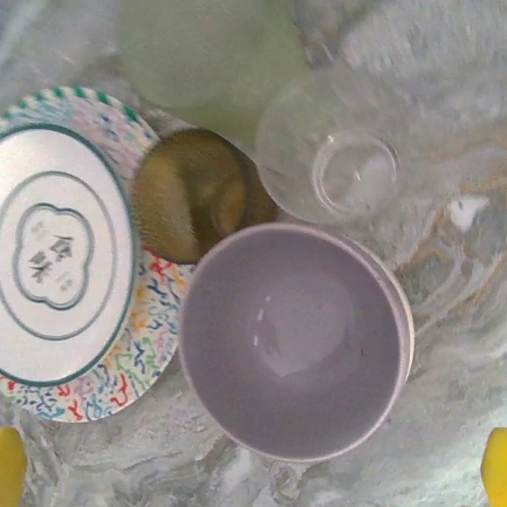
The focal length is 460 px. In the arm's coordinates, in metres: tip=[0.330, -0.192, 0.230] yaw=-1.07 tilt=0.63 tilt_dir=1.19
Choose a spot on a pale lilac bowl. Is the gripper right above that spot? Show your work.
Pale lilac bowl: pixel (299, 328)
Spot straight below the gripper: (380, 357)
Offset right in the picture ~ -0.054 m
Offset up in the picture ~ 0.011 m
Picture right, in the arm's axes = (cos(yaw), sin(yaw)) = (cos(-1.07), sin(-1.07)) = (0.480, -0.877)
Picture up, in the arm's axes = (-sin(yaw), cos(yaw)) = (0.877, 0.480)
Move = offset right * picture right + offset up * picture up = -0.054 * (0.480, -0.877) + 0.011 * (0.877, 0.480) = (-0.016, 0.053) m
Target = tip + move = (0.330, -0.192) + (-0.016, 0.053) = (0.314, -0.139) m
Distance to move = sqrt((-0.016)**2 + 0.053**2) = 0.055 m
Lined up (within 0.02 m)? 0.055 >= 0.02, so no
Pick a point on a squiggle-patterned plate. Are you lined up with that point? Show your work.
Squiggle-patterned plate: pixel (108, 123)
Spot straight below the gripper: (380, 357)
Offset right in the picture ~ -0.199 m
Offset up in the picture ~ 0.160 m
Picture right, in the arm's axes = (cos(yaw), sin(yaw)) = (cos(-1.07), sin(-1.07)) = (0.480, -0.877)
Picture up, in the arm's axes = (-sin(yaw), cos(yaw)) = (0.877, 0.480)
Move = offset right * picture right + offset up * picture up = -0.199 * (0.480, -0.877) + 0.160 * (0.877, 0.480) = (0.045, 0.251) m
Target = tip + move = (0.330, -0.192) + (0.045, 0.251) = (0.375, 0.059) m
Distance to move = sqrt(0.045**2 + 0.251**2) = 0.255 m
Lined up (within 0.02 m)? 0.255 >= 0.02, so no
